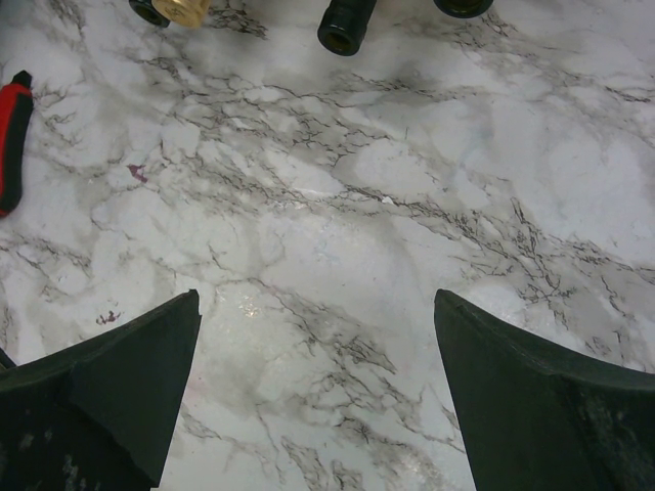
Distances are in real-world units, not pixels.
The straight-line distance between the spot at <348, 266> and the spot at <453, 55> is 191 millimetres.
From the spot at <121, 106> to the spot at <407, 466> it is 402 millimetres.
The distance between the camera and the spot at <407, 466> comes out to 282 millimetres.
Measured from the camera, the farther of the spot at <61, 300> and the spot at <330, 318> is the spot at <61, 300>.
Along the camera's viewing axis, the spot at <453, 55> is 323 millimetres out.
The camera depth at the spot at <275, 309> is 321 millimetres.
From the lens, the spot at <121, 106> is about 384 millimetres away.
Relative to the camera, the spot at <348, 266> sits at a depth of 314 millimetres.
